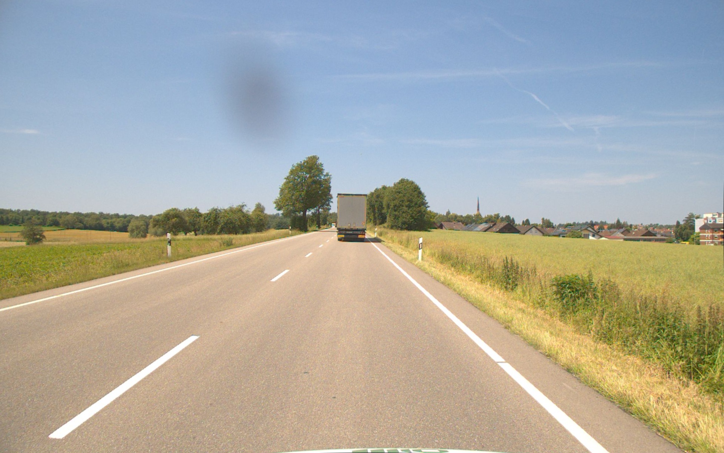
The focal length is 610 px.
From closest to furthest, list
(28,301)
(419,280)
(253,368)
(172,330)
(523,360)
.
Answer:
(253,368) < (523,360) < (172,330) < (28,301) < (419,280)

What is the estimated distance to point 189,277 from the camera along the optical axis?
17047mm

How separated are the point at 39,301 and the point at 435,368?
8.62 metres

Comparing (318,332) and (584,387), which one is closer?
(584,387)

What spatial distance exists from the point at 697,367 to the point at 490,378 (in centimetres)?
341

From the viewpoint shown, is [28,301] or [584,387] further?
[28,301]

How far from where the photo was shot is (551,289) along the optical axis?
14007mm

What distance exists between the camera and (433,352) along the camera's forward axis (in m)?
7.44

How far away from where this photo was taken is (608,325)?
10317 millimetres

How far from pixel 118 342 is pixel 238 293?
5.57m

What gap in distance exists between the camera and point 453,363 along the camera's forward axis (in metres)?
6.80

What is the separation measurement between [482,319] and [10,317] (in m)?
7.62

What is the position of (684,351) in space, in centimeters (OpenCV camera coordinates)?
(411, 159, 790)

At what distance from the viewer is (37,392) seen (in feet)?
18.2

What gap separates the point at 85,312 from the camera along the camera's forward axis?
10.4m

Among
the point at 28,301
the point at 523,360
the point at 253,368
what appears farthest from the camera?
the point at 28,301

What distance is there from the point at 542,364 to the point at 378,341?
7.13ft

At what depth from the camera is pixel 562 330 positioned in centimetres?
949

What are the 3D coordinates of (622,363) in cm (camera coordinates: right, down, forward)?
(305, 161, 729)

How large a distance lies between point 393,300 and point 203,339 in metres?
5.24

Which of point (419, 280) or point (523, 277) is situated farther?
point (419, 280)

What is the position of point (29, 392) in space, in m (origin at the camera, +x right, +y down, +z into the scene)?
(-3.03, 1.45, 5.46)

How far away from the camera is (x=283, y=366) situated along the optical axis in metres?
6.58
